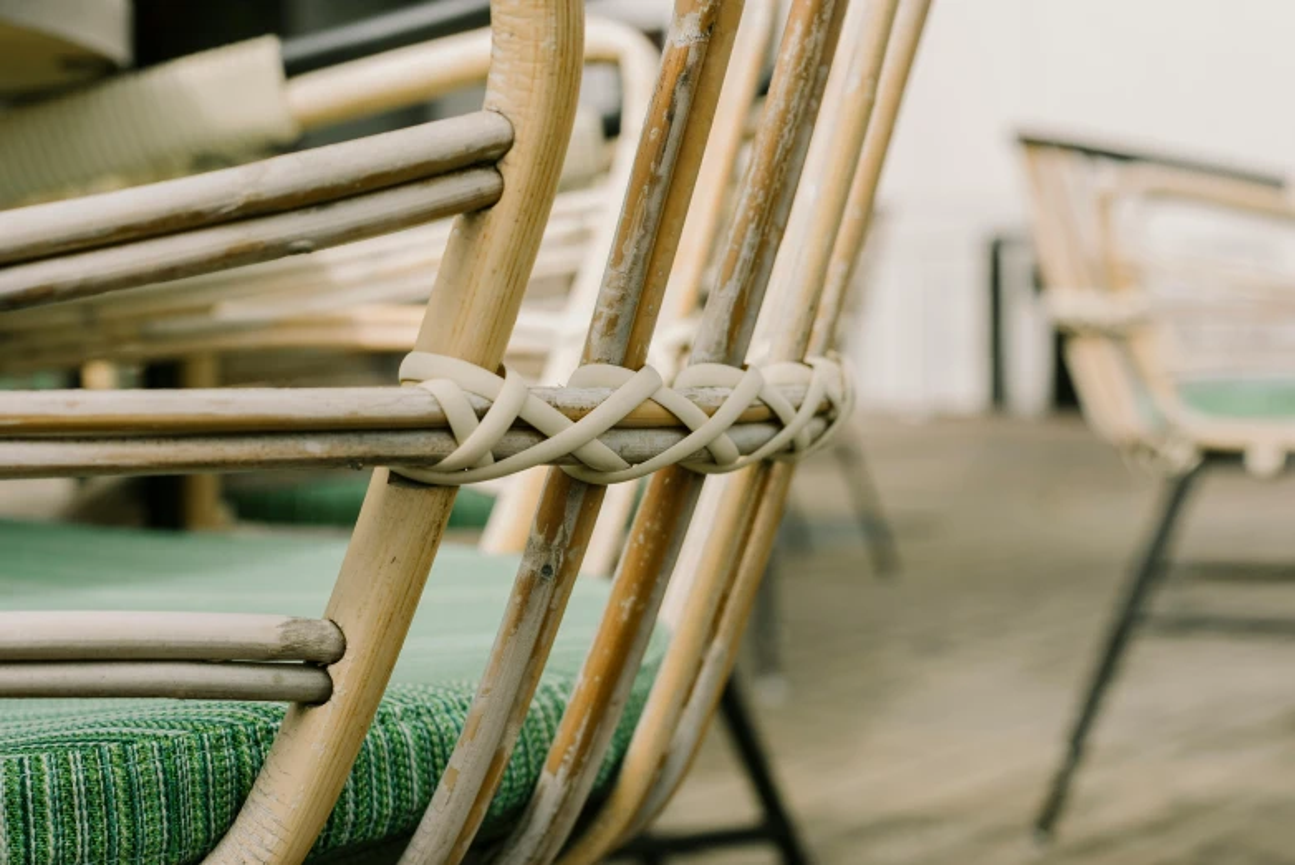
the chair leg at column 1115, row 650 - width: 0.02 m
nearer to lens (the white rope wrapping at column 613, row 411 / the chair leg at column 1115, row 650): the white rope wrapping
